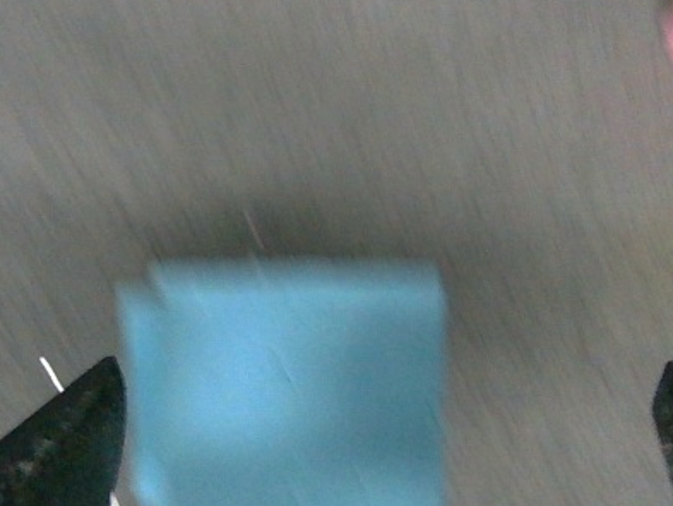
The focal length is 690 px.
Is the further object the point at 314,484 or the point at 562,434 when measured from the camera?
the point at 562,434

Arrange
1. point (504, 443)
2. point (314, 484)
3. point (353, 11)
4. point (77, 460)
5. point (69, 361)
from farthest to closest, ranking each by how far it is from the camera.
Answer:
point (353, 11)
point (504, 443)
point (69, 361)
point (314, 484)
point (77, 460)

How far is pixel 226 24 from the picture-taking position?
11.19 inches

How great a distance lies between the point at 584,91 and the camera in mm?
313

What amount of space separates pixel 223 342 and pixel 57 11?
187mm

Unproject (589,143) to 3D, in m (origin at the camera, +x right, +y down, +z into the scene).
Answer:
(0.113, -0.049, 0.308)

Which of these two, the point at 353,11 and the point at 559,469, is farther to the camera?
the point at 353,11

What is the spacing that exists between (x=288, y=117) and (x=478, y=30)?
0.098 m

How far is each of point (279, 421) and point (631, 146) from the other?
236mm

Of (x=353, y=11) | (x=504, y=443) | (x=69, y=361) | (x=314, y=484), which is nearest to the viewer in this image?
(x=314, y=484)

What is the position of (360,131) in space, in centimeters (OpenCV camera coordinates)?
(1.0, -5.1, 28.8)

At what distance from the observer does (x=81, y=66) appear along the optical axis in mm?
267

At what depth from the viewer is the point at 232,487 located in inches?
5.52

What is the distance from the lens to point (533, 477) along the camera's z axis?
10.50 inches

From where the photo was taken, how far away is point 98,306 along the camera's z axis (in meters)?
0.252

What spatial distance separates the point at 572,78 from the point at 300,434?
236mm

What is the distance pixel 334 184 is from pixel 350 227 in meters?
0.019

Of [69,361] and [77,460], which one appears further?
[69,361]

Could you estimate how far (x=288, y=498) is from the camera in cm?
14.1

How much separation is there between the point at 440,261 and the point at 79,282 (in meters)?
0.142

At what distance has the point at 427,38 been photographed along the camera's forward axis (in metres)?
0.304

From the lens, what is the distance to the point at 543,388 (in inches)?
10.90

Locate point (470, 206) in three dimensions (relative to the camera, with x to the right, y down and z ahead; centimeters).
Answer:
(5.6, -1.9, 29.0)
